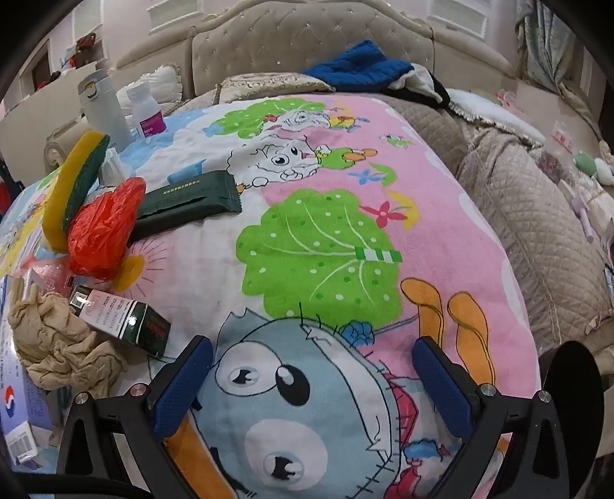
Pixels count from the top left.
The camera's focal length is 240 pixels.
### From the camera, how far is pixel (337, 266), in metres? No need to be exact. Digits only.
0.12

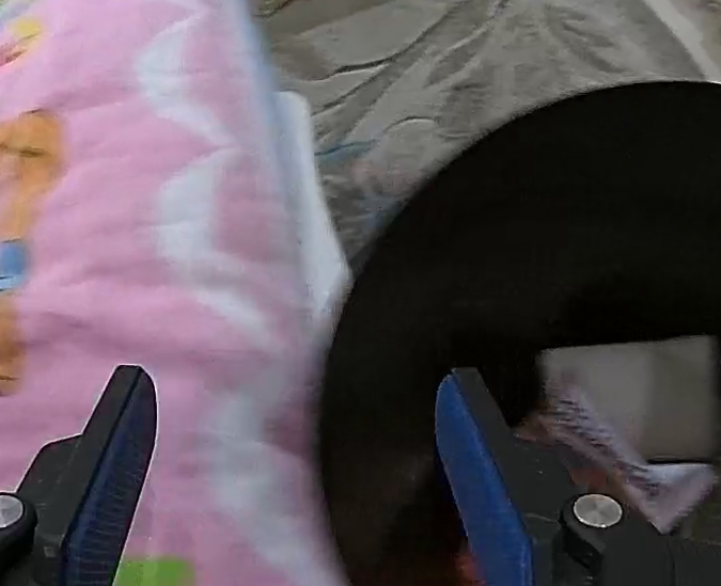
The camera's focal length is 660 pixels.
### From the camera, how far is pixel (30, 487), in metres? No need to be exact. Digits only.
0.08

